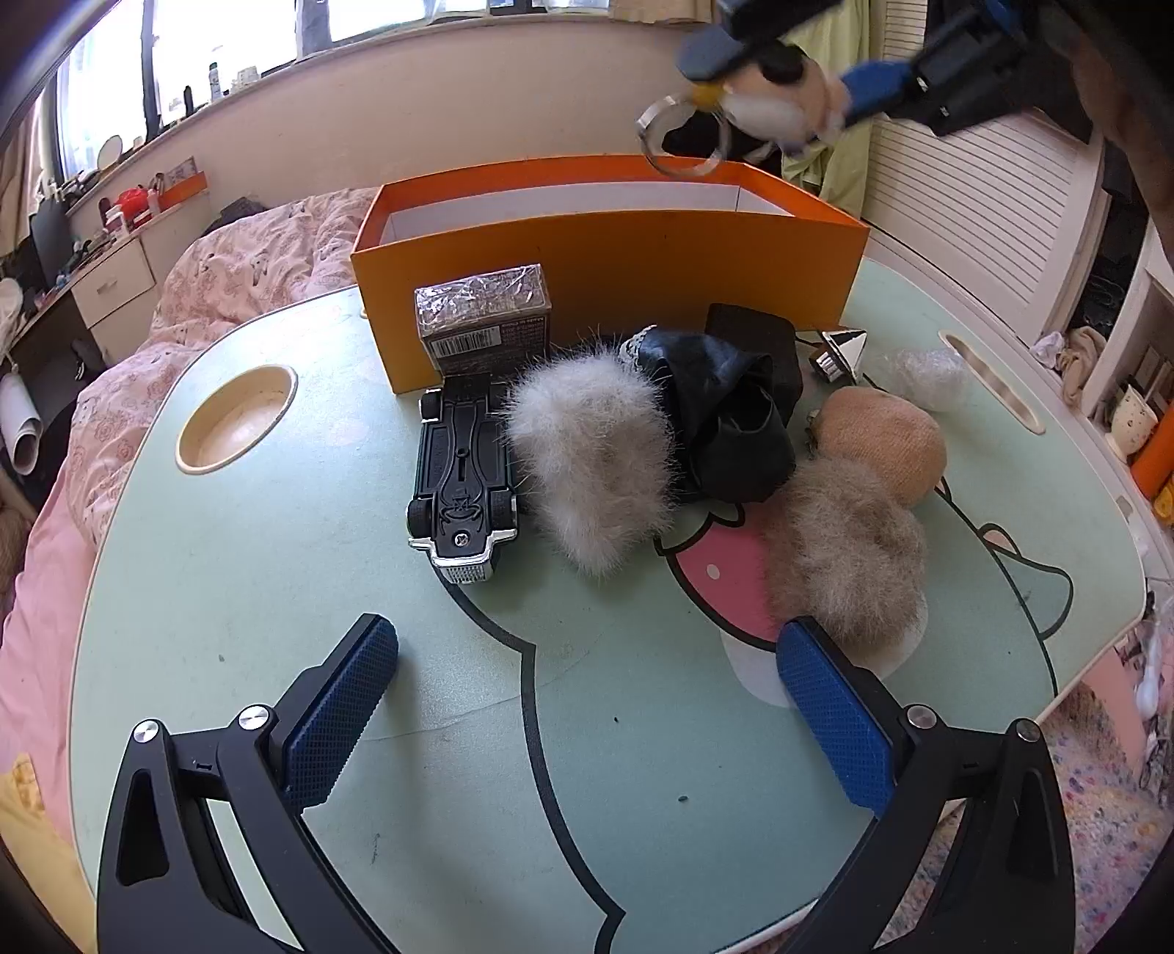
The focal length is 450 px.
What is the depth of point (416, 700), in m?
0.10
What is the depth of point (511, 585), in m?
0.12
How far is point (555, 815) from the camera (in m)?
0.09
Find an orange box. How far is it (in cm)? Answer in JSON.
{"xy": [629, 246], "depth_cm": 15.2}
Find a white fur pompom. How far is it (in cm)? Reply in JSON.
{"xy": [588, 428], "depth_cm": 10.2}
